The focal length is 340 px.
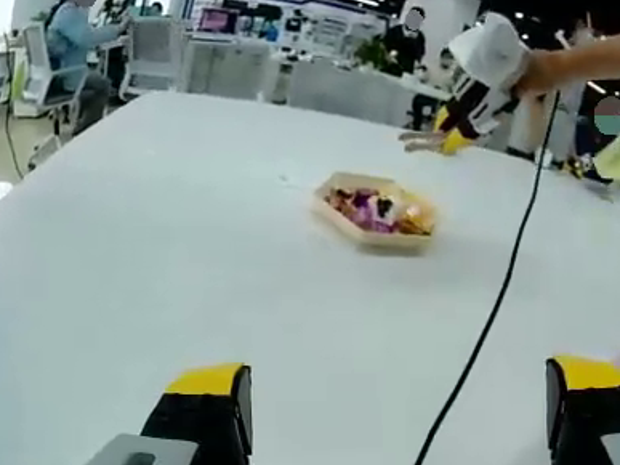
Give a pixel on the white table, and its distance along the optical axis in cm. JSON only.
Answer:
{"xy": [111, 244], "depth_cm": 37.4}

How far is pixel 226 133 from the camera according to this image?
76.5cm

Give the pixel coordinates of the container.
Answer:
(378,209)

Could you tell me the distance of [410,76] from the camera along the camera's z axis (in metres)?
3.369

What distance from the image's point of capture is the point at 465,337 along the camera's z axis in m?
0.342

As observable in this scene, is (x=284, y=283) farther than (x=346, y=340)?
Yes

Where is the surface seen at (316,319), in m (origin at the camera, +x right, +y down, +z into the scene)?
(0.004, 0.089, 0.342)

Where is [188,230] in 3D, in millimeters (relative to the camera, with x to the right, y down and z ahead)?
(-162, -1, 430)

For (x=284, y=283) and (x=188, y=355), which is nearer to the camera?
(x=188, y=355)

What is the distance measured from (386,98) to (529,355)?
1176mm

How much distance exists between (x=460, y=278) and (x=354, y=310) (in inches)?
7.04

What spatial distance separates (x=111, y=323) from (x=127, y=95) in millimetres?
2095

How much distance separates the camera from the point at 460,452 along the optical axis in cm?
22.2

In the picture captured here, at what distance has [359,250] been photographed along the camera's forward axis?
46.0 centimetres

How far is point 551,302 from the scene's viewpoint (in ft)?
1.343

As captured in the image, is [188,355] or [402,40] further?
[402,40]

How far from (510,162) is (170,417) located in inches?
53.52

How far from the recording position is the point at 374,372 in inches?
11.57

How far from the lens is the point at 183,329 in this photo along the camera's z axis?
30.0 centimetres
